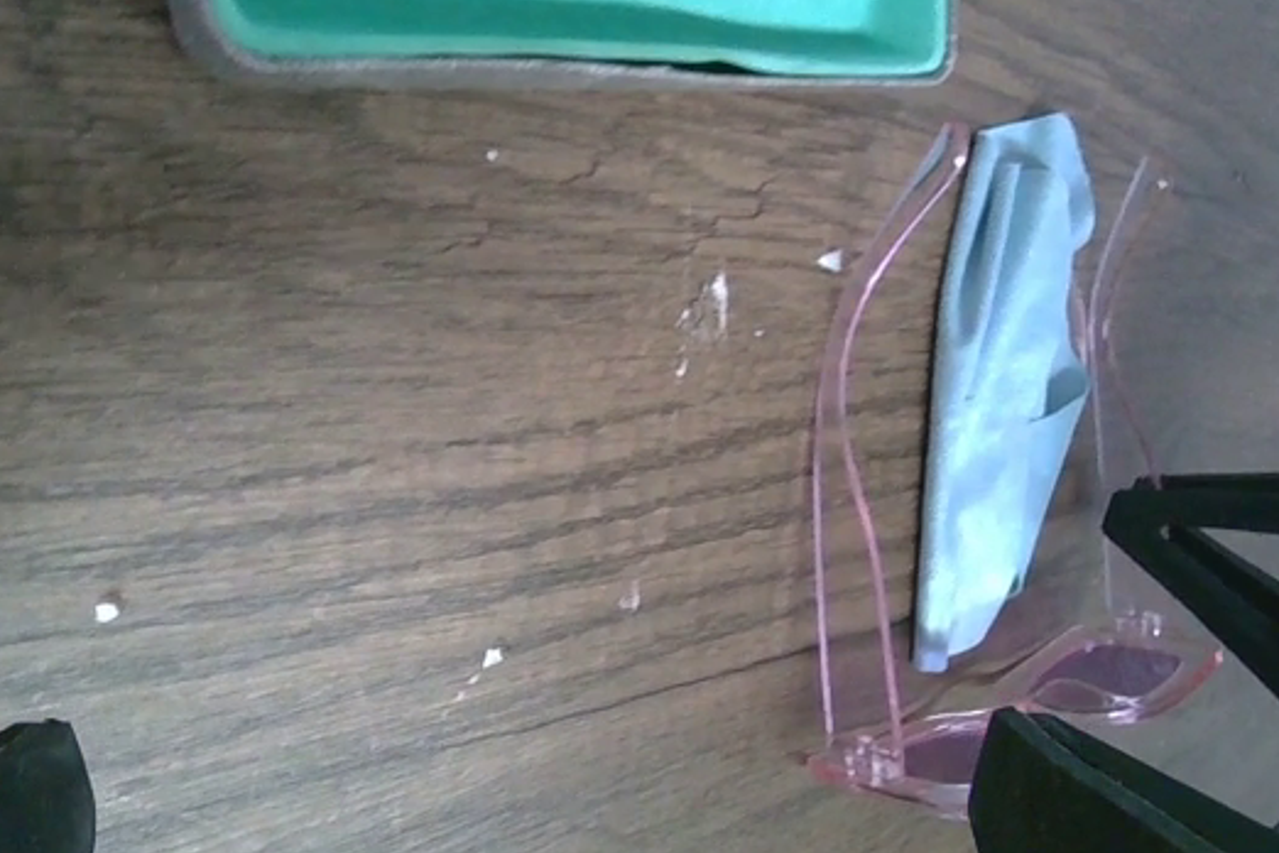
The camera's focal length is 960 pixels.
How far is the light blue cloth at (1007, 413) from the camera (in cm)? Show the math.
True span ≈ 14.2 cm
Opposite edges: (991, 626), (1030, 120)
Span in the image = sqrt((1030 - 991)^2 + (626 - 120)^2) = 508 px
Depth = focal length * true span / span in the image = 960 * 14.2 / 508 = 26.8 cm
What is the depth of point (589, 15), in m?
0.164
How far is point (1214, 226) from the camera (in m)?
0.340
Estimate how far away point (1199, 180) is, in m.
0.327
